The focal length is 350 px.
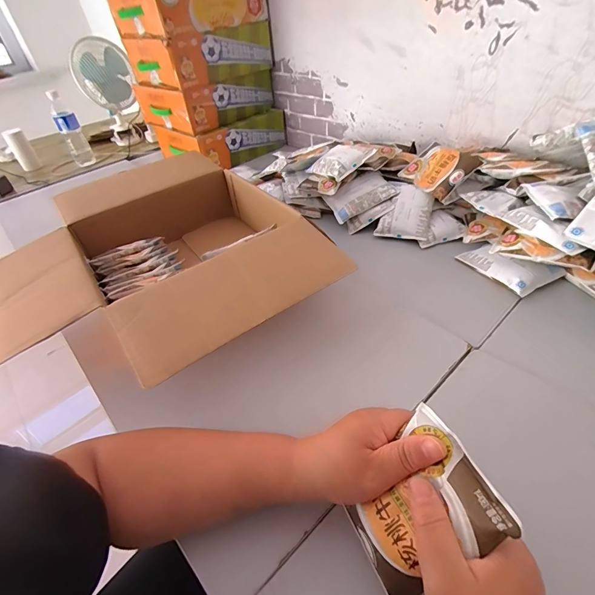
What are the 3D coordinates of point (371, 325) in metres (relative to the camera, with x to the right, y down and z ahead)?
(0.107, 0.040, 0.504)

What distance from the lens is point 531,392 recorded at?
41.2 cm

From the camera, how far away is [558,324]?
477 mm

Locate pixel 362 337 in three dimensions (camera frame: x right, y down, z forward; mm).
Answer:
(91, 57, 488)

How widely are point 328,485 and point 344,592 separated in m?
0.111

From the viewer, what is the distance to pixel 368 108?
0.851m

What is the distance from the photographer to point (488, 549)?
8.69 inches

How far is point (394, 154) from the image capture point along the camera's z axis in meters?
0.708

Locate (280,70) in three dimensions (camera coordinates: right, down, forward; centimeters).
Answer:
(-5.0, -65.4, 100.0)

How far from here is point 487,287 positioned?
0.543 metres

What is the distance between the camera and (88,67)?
120.6 centimetres

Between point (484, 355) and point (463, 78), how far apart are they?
21.19 inches

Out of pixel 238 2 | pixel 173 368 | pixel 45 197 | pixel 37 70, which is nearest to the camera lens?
pixel 173 368

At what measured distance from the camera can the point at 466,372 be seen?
17.17 inches

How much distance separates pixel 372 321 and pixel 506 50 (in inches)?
20.68

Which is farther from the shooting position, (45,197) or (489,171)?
(45,197)

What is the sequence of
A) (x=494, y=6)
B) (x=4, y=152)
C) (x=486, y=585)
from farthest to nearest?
(x=4, y=152) > (x=494, y=6) > (x=486, y=585)

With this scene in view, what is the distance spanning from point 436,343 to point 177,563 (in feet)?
1.578

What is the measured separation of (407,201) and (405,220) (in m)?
0.042

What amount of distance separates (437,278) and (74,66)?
1.413 m

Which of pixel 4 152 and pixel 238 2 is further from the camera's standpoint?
pixel 4 152

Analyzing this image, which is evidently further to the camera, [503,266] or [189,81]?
[189,81]

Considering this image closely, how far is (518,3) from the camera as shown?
1.807 feet
